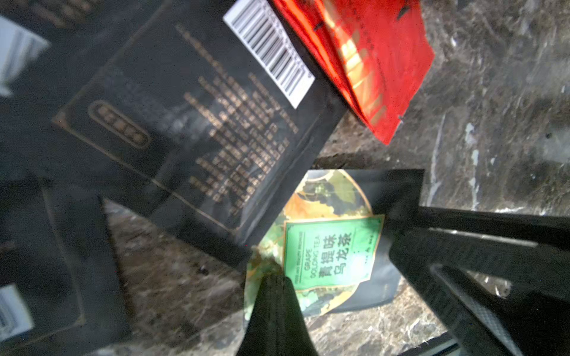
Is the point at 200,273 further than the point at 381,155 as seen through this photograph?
No

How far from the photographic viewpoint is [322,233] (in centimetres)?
9.7

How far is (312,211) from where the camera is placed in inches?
3.65

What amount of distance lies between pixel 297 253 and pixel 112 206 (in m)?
0.074

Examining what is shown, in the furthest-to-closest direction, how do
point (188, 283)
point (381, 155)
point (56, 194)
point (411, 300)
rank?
1. point (411, 300)
2. point (381, 155)
3. point (188, 283)
4. point (56, 194)

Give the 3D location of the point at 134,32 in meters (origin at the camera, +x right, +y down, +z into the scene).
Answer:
(-0.039, -0.035, 0.053)

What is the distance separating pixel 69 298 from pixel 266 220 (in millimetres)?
67

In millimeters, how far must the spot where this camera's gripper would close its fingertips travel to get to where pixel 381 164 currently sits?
79

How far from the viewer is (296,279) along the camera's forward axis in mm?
99

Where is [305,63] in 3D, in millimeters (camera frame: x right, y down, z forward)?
(9, -38, 75)

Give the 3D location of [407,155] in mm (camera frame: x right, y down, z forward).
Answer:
(74, -10, 117)

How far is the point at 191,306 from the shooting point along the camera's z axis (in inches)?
3.25

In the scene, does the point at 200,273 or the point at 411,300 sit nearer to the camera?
the point at 200,273

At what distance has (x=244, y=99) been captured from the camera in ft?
0.224

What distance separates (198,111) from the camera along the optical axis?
63 millimetres

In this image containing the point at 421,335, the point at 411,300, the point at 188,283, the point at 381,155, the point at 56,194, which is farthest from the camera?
the point at 421,335

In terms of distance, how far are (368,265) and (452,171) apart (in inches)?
3.59

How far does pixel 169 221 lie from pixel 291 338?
52 mm

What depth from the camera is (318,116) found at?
8.4 centimetres

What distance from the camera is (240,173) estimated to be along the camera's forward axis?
2.84 inches

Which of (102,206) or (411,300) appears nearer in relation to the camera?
(102,206)

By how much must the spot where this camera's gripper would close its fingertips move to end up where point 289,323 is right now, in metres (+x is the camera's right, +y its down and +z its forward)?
(0.003, -0.003, -0.028)

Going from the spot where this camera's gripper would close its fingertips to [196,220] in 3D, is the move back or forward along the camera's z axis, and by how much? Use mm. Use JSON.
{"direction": "back", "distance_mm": 27}

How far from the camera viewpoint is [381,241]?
10.9cm

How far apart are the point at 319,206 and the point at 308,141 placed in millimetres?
30

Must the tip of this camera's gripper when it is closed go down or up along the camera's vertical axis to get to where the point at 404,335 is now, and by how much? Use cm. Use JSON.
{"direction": "down", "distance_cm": 7.5}
